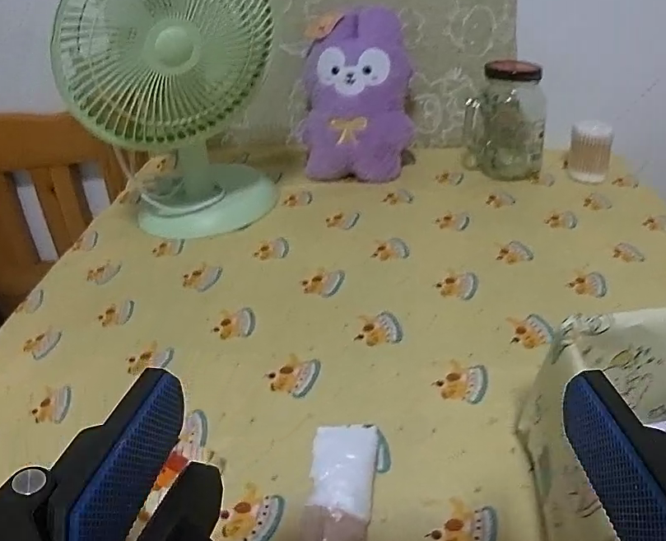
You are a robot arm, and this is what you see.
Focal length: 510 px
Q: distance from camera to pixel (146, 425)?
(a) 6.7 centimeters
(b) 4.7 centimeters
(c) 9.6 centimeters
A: c
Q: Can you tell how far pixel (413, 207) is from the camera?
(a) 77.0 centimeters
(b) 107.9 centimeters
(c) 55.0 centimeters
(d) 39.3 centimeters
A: c
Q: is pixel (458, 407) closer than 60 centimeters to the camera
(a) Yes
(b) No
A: a
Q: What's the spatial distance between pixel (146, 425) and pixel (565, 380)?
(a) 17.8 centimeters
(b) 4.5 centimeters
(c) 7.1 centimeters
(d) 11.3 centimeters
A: a
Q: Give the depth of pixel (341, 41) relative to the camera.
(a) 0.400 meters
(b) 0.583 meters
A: b
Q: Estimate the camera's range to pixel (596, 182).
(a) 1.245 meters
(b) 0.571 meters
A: b
